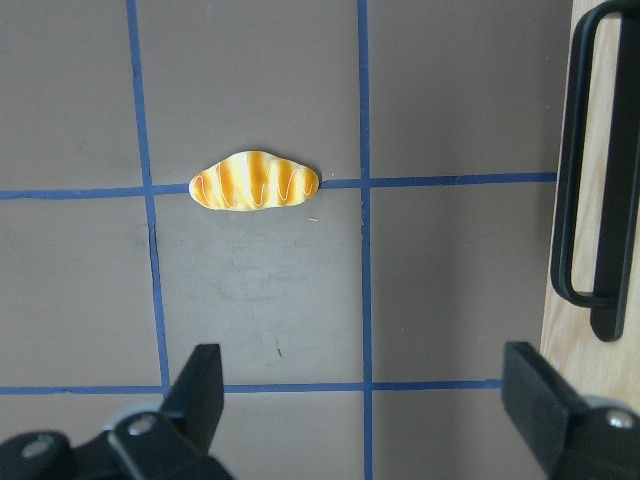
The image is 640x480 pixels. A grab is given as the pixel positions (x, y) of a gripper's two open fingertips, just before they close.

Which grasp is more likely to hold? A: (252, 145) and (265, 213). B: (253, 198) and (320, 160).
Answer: A

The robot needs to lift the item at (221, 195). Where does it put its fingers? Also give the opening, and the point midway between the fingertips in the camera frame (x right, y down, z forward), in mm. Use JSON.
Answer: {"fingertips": [[255, 141], [257, 217]], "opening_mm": 81, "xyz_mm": [-77, -63, 503]}

